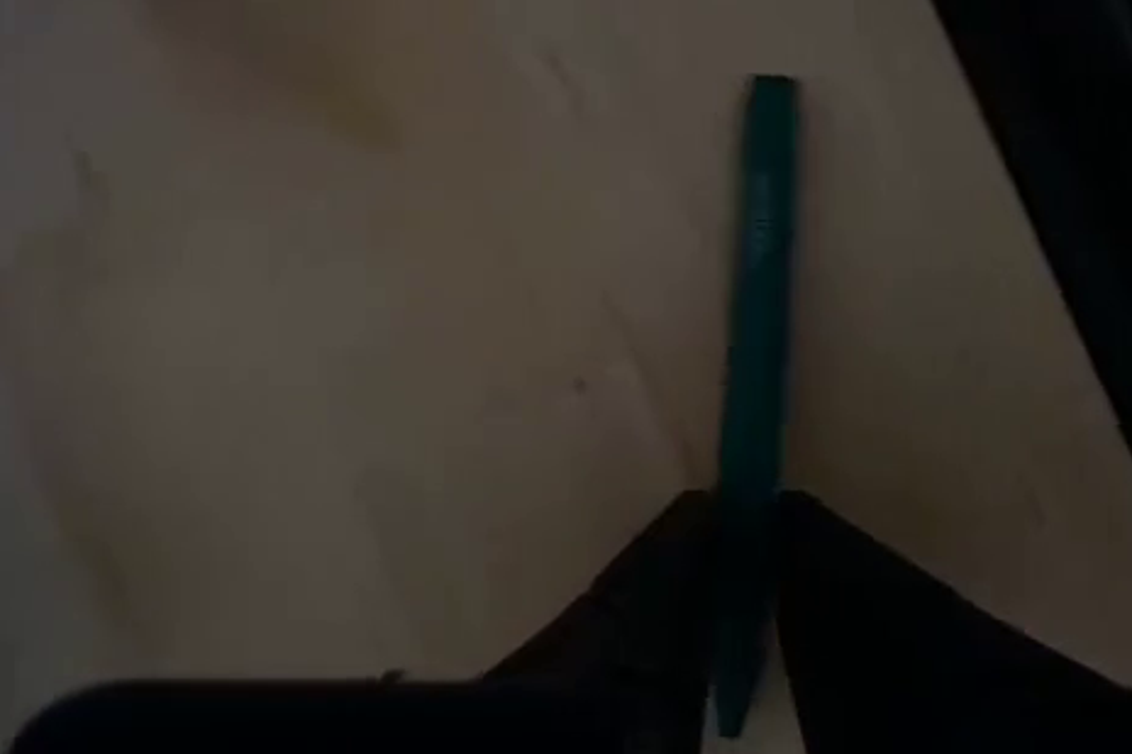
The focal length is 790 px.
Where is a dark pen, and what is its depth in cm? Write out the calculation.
Position in the image: (747, 396)
Opposite edges: (732, 738), (777, 76)
Span in the image = sqrt((777 - 732)^2 + (738 - 76)^2) = 664 px
Actual span ≈ 8.4 cm
Distance from the camera = focal length * actual span / span in the image = 790 * 8.4 / 664 = 10.0 cm
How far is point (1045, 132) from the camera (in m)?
0.099
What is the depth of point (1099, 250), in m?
0.100
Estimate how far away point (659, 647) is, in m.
0.065
